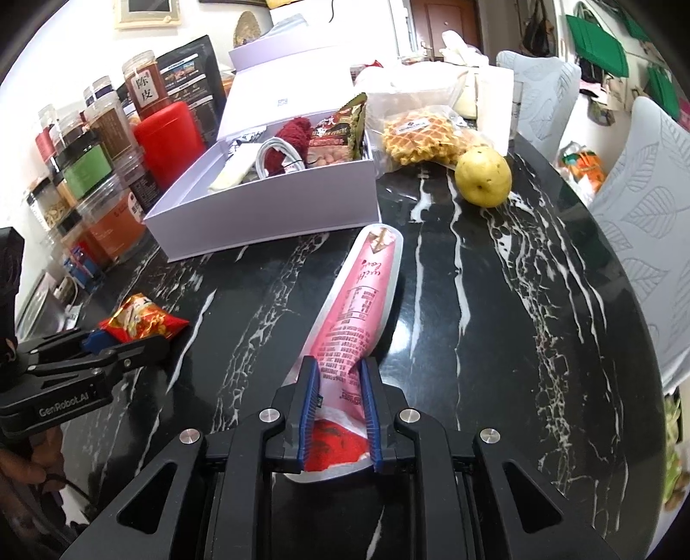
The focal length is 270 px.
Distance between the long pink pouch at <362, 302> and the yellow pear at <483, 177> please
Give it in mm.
approx. 149 mm
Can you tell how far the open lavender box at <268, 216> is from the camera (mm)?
approx. 207 mm
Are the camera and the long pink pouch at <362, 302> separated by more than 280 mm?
nope
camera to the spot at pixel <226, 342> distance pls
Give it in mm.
approx. 165 mm
